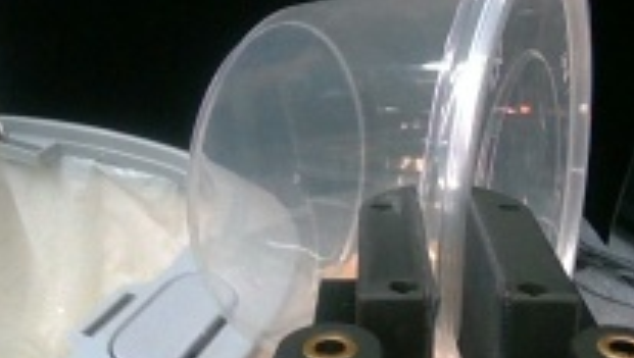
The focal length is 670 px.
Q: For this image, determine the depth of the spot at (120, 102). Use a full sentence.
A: From the viewpoint of this photo, the spot at (120, 102) is 122.7 cm away.
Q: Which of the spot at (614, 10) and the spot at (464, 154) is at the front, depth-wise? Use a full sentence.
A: Comparing the spot at (614, 10) and the spot at (464, 154), the smaller distance from the camera belongs to the spot at (464, 154).
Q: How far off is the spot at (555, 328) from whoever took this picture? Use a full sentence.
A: Relative to the camera, the spot at (555, 328) sits at a depth of 7.5 cm.
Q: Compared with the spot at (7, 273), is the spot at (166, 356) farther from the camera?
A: nope
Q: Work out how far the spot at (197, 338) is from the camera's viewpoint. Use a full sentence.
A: The spot at (197, 338) appears at a camera distance of 17.8 cm.
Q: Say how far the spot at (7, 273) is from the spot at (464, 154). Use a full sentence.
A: The real-world distance between the spot at (7, 273) and the spot at (464, 154) is approximately 29.1 cm.
